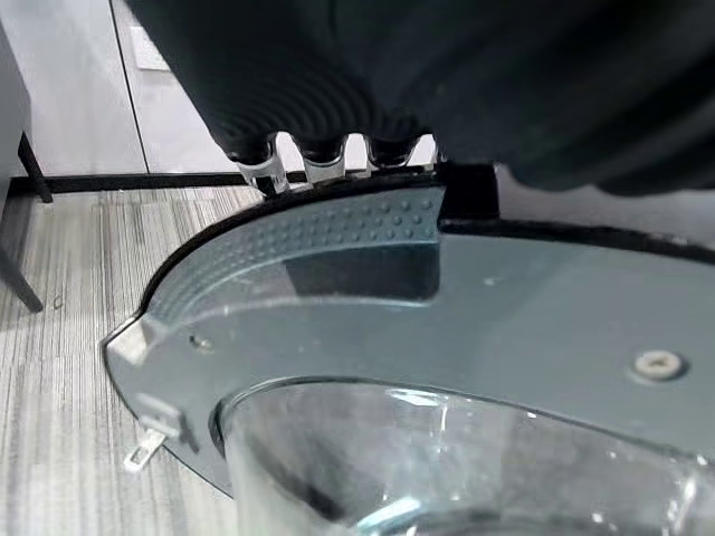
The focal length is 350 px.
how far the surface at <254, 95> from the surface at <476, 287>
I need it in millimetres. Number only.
63
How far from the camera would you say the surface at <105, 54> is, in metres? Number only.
0.744
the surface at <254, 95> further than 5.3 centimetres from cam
yes
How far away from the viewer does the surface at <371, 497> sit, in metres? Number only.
0.145
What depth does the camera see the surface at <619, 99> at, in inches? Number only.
1.9
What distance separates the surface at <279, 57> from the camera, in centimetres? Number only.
6.0
